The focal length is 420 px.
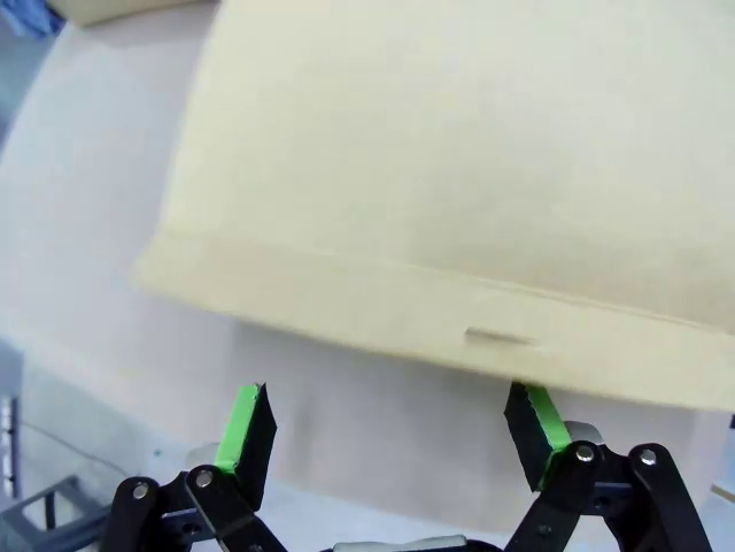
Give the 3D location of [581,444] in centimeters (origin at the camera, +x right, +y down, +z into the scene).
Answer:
(5.4, 4.1, 9.0)

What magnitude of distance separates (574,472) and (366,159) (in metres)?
0.10

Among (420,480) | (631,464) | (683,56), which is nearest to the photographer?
(631,464)

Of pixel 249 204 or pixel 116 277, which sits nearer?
pixel 249 204

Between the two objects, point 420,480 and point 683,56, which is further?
point 420,480

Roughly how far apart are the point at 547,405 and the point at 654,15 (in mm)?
150

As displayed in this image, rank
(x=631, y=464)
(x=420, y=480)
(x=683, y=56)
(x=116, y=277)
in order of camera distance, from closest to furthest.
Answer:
1. (x=631, y=464)
2. (x=683, y=56)
3. (x=420, y=480)
4. (x=116, y=277)

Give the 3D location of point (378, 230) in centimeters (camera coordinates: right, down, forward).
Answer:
(0.3, -1.4, 11.4)

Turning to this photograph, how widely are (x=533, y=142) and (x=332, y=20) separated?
0.08m

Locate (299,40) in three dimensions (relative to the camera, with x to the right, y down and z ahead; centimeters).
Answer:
(-2.4, -8.6, 13.0)

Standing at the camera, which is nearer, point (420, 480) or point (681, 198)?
point (681, 198)

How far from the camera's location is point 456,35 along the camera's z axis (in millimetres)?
120

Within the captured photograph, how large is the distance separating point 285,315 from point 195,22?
0.872 feet

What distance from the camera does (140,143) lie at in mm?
243

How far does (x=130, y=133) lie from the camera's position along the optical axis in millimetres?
246

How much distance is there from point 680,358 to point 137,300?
0.868ft

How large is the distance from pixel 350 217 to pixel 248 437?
0.07 meters

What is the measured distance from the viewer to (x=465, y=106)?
0.375 feet

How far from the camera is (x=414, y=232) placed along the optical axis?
0.11 metres

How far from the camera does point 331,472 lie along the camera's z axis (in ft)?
0.64

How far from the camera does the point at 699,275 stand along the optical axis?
92 mm

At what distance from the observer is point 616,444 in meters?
0.17

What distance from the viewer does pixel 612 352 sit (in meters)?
0.09
